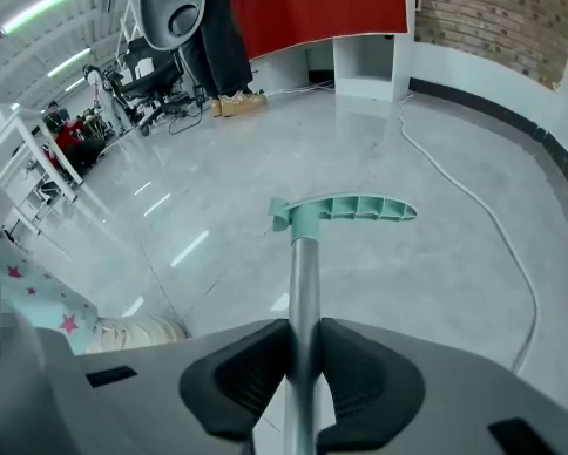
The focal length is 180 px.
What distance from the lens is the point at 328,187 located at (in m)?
0.331

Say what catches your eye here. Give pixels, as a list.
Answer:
- long metal pole (304, 285)
- teal grip (345, 214)
- white cable (492, 215)

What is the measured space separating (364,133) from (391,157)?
6.21 inches

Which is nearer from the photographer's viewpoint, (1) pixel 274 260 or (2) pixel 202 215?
(1) pixel 274 260

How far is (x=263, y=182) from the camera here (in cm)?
38.1

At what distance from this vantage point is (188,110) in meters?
1.459

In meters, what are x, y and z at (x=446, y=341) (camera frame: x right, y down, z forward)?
(0.180, 0.131, 0.130)

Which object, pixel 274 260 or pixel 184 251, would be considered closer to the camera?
pixel 274 260

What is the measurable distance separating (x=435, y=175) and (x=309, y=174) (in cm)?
28.5

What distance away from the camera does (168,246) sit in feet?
1.029

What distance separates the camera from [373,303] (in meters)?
0.183

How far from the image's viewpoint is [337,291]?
0.665ft

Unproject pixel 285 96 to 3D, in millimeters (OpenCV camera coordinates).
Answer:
(-6, -818, 972)

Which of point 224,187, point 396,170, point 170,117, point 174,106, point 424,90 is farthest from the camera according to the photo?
point 170,117

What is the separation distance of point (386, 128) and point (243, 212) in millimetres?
521

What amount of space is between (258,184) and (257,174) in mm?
45

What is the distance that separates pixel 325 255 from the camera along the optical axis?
23.8cm

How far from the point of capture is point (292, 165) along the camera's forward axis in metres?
0.402
